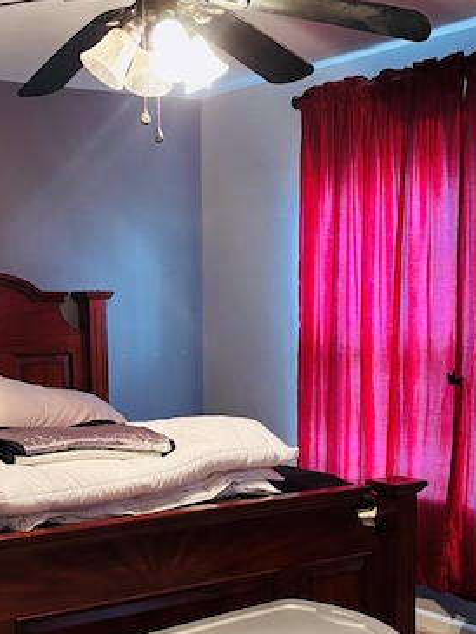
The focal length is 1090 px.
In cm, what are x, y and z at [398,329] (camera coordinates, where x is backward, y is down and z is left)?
(-427, 5, -62)

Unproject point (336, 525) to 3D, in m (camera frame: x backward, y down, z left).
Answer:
(-3.30, 0.64, -0.30)

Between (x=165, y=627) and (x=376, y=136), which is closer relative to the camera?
(x=165, y=627)

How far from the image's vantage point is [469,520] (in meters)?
4.03

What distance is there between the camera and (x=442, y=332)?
4.17 metres

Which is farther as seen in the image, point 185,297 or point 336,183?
point 185,297

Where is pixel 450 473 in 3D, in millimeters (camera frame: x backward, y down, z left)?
(-4062, 589, -801)

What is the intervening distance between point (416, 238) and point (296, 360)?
37.5 inches

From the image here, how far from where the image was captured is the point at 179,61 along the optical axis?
2768 millimetres

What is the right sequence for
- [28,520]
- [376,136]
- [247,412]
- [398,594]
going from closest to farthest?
[28,520], [398,594], [376,136], [247,412]

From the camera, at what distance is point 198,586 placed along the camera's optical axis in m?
2.99

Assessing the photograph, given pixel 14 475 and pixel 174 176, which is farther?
pixel 174 176

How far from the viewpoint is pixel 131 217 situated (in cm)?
525

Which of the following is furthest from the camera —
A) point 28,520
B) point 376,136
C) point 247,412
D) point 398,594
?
point 247,412

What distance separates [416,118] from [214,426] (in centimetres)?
161

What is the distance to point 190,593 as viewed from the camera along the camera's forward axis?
118 inches

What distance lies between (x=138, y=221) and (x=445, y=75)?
1732 mm

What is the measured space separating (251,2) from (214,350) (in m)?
2.91

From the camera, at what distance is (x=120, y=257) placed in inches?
206

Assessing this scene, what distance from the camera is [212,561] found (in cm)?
303

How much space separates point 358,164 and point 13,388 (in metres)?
1.65

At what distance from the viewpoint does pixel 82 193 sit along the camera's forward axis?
16.7 feet

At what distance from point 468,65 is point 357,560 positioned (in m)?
1.85
